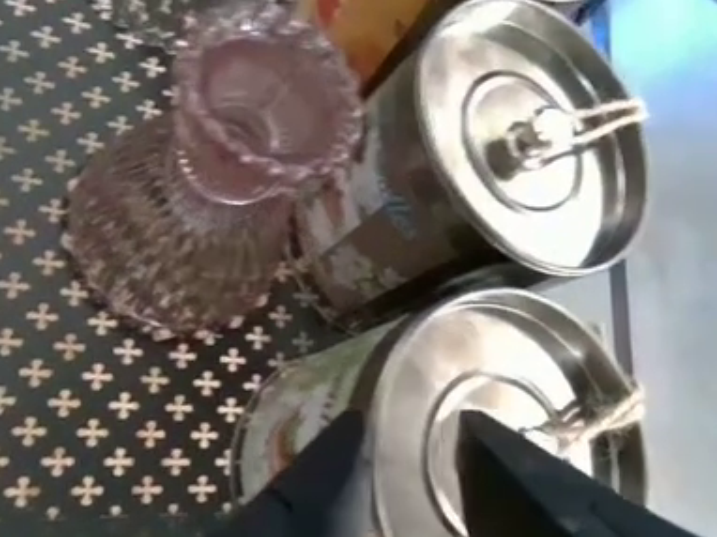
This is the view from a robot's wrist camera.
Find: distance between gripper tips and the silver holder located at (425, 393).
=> 9mm
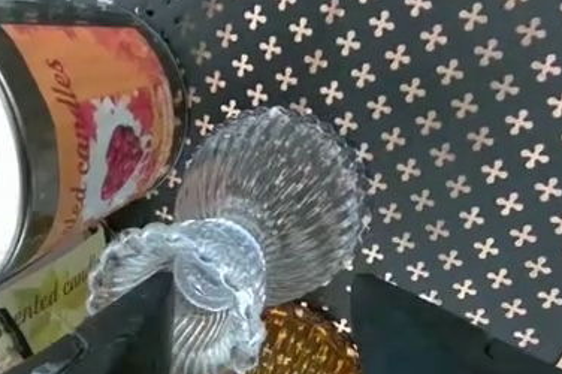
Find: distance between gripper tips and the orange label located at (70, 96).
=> 67mm
